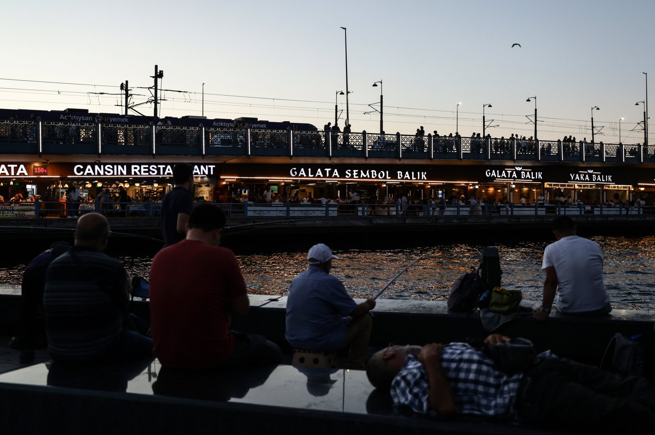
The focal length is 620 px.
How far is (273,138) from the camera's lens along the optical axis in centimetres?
3622

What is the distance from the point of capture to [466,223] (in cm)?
3356

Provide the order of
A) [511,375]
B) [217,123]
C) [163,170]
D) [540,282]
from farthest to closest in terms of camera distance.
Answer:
[217,123] → [163,170] → [540,282] → [511,375]

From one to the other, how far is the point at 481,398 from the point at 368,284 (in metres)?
13.7

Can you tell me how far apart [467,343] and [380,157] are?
36283 mm

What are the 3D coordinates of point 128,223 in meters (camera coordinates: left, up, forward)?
(8.42, -0.25, 26.34)

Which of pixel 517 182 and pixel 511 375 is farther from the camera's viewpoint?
pixel 517 182

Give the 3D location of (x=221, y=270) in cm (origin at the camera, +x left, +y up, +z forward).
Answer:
(54, -27, 320)

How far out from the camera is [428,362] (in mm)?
2697

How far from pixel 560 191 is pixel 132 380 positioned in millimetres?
50424

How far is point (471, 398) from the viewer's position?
8.77 feet

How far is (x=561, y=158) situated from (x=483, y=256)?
42.9 m

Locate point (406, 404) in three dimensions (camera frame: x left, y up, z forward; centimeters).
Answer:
(-35, -82, 274)

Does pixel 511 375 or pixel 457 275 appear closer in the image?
pixel 511 375

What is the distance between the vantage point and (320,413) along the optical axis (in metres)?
2.69

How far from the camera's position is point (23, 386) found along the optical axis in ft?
9.95

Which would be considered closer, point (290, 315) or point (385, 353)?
point (385, 353)

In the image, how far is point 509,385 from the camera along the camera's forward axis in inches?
105

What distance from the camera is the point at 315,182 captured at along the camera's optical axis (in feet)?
137

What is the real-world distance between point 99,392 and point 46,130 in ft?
104

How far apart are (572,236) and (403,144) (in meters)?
35.0

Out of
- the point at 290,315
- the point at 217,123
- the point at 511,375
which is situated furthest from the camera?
the point at 217,123

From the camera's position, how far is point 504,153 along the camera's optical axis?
42812 millimetres
